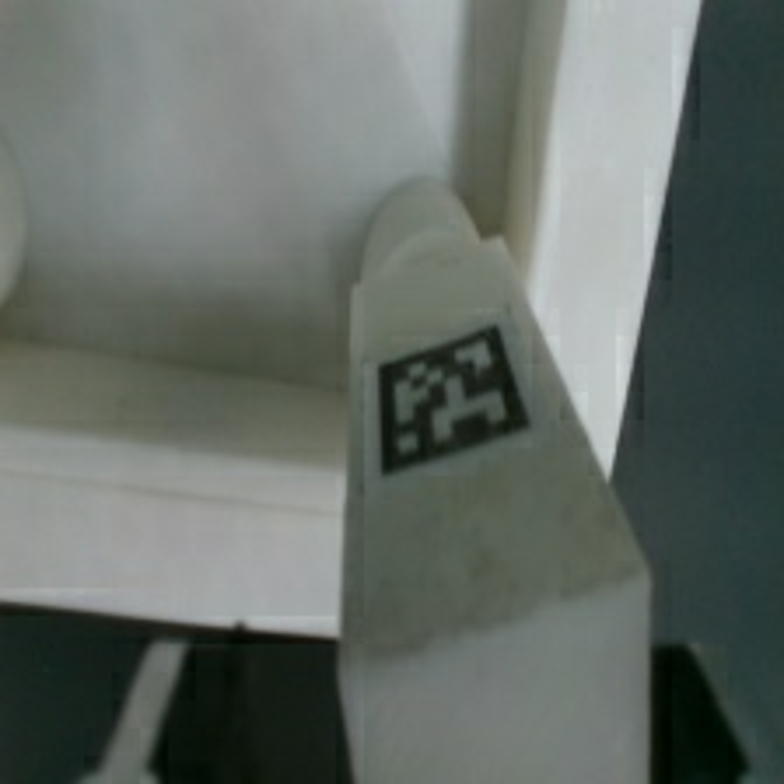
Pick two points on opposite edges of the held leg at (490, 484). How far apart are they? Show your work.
Real size ≈ 3.3 cm
Opposite edges: (351, 484), (603, 484)
Size in the image = 603 - 351 = 252 px
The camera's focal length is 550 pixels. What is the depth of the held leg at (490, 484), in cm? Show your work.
Depth = focal length * real size / size in the image = 550 * 3.3 / 252 = 7.2 cm
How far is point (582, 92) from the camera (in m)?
0.11
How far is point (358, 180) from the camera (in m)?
0.14
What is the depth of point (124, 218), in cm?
13.8
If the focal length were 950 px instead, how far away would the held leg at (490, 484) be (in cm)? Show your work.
Depth = focal length * real size / size in the image = 950 * 3.3 / 252 = 12.4 cm
